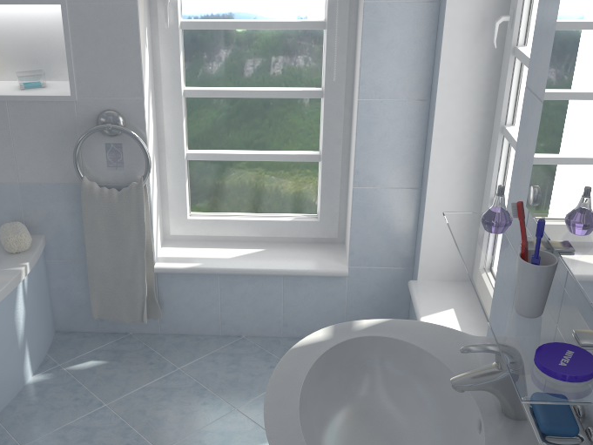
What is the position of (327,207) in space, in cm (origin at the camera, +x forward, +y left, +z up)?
(313, -12, 6)

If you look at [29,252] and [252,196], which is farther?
[252,196]

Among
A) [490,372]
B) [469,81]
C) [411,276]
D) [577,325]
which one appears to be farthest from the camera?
[411,276]

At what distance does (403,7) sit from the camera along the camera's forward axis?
262 cm

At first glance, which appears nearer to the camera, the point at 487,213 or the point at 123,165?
the point at 487,213

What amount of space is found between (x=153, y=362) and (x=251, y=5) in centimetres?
140

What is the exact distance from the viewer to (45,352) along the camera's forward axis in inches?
118

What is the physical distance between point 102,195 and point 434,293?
128 centimetres

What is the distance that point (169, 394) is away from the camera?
110 inches

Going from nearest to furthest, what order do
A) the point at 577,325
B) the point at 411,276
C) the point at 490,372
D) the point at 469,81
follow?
the point at 577,325
the point at 490,372
the point at 469,81
the point at 411,276

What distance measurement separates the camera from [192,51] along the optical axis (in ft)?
9.46

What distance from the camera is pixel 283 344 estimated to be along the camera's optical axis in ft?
10.2

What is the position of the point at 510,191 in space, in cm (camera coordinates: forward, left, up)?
(174, -47, 7)

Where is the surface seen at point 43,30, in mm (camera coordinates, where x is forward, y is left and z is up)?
(2833, 938, 713)

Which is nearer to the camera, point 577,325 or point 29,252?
point 577,325

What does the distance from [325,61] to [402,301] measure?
99 cm

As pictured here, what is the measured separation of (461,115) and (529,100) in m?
1.07

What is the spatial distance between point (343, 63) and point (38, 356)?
1.61 m

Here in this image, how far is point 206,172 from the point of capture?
10.1ft

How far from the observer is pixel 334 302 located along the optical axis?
10.2 feet

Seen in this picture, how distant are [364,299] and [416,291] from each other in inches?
11.2

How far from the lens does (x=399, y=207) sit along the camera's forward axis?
9.61ft

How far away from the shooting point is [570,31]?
1.38 metres
